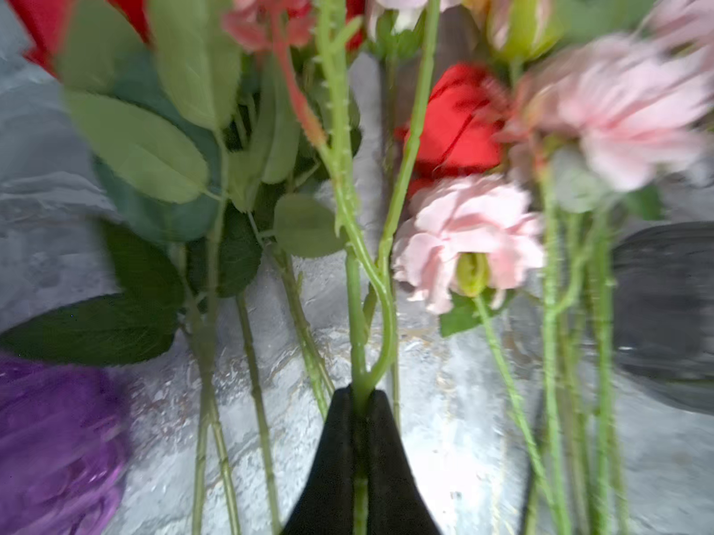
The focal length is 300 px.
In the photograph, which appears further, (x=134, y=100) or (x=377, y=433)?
(x=134, y=100)

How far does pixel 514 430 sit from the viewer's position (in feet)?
0.602

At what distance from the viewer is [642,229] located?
17.0 centimetres

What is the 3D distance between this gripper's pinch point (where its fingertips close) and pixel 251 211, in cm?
10.1

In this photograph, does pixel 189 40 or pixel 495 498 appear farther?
pixel 495 498

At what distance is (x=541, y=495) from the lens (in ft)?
0.592

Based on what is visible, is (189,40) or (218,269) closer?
(189,40)

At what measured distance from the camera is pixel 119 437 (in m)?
0.149

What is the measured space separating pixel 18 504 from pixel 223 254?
10.1cm

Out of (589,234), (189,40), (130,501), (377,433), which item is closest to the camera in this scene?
(377,433)

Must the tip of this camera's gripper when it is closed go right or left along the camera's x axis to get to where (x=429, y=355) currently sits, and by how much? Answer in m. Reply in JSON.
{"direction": "right", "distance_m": 0.042}

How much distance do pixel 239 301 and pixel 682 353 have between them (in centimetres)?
23.4

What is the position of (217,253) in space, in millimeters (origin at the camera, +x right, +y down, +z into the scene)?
(-65, -7, 142)

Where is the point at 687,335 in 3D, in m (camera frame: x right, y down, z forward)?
(0.162, 0.031, 0.145)

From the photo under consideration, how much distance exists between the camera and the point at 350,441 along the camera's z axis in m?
0.078

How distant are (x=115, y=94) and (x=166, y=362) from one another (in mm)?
125

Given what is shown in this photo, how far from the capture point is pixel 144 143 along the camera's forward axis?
11.6 cm

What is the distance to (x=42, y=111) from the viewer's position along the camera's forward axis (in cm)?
17.8

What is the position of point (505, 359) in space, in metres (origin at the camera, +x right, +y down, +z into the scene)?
(0.093, 0.053, 0.187)

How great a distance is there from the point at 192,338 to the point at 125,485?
72 millimetres

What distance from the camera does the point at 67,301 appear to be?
0.169 metres

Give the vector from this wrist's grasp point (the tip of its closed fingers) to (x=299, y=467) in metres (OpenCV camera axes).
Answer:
(-0.033, 0.057, 0.075)

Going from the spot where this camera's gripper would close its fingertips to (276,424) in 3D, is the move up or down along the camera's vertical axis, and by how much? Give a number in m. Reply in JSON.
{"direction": "down", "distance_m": 0.036}

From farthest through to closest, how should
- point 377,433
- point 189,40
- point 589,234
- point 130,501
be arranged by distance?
point 130,501 → point 589,234 → point 189,40 → point 377,433

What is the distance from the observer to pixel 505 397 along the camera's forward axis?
185 mm

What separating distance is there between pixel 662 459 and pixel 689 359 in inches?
3.43

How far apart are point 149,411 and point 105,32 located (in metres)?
0.165
